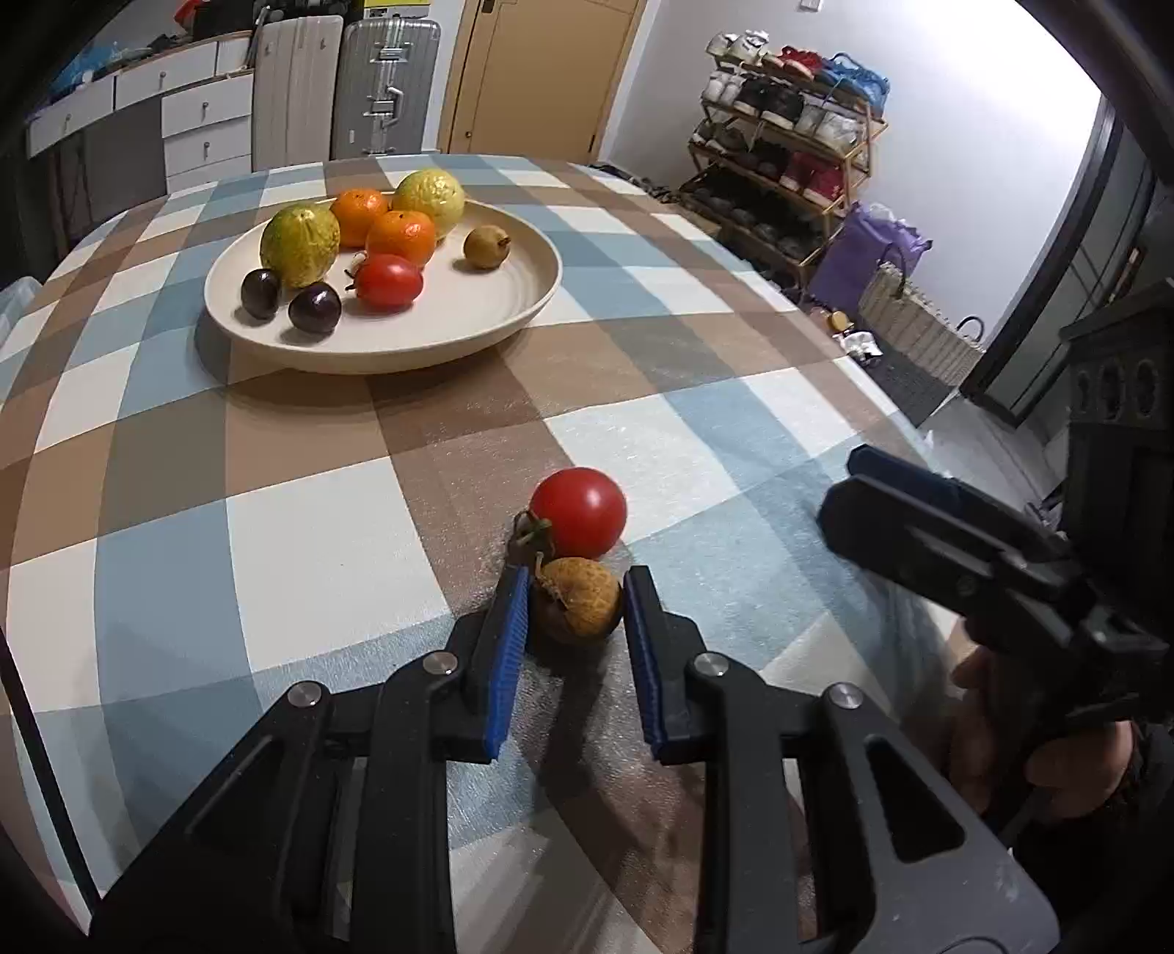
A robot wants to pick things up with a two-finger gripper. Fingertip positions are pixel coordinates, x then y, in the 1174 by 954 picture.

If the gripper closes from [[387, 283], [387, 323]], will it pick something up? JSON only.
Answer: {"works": true}

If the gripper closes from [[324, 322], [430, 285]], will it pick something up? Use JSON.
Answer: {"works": false, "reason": "blocked"}

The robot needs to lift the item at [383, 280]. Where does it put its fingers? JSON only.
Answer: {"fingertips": [[371, 331], [431, 284]]}

